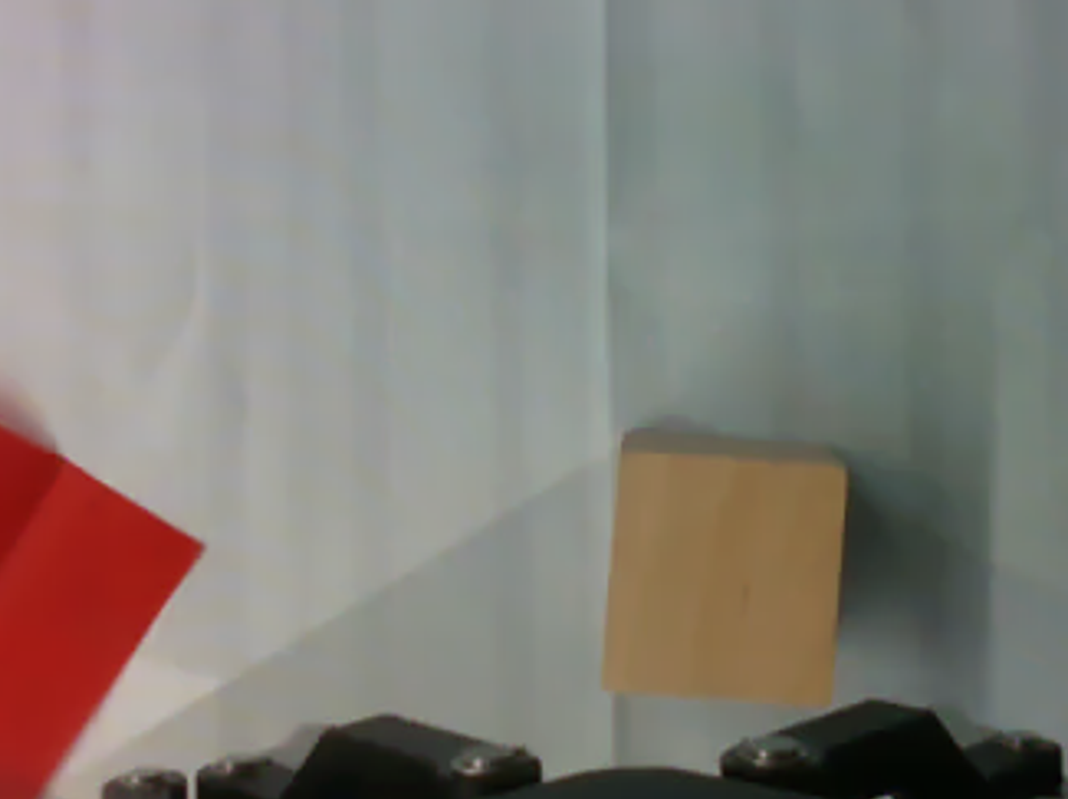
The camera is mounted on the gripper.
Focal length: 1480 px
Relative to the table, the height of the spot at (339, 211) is zero centimetres.
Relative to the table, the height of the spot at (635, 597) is six centimetres.
